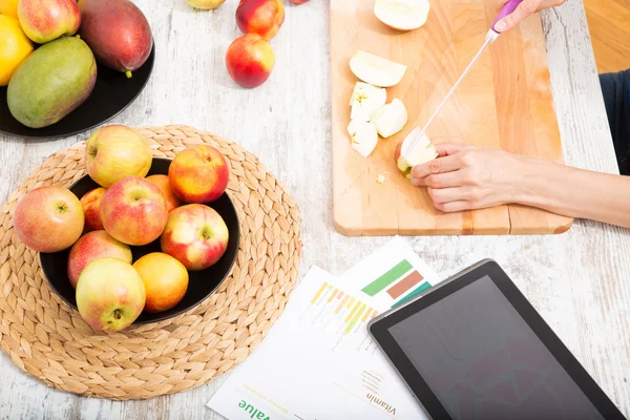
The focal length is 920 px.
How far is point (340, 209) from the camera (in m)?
1.080
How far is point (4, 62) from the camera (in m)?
1.051
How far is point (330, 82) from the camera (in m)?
1.180
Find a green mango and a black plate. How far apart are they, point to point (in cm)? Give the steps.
Green mango: at (51, 82), depth ≈ 103.0 cm
Black plate: at (195, 277), depth ≈ 96.5 cm
Gap in the image plane ≈ 27.2 cm
Depth gap = 103.0 - 96.5 = 6.5 cm
Total distance = sqrt(gap in the image plane^2 + depth gap^2) = sqrt(27.2^2 + 6.5^2) = 28.0 cm
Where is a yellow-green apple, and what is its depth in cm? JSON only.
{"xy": [109, 294], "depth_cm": 87.4}
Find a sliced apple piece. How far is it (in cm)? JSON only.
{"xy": [376, 69], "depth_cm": 116.6}
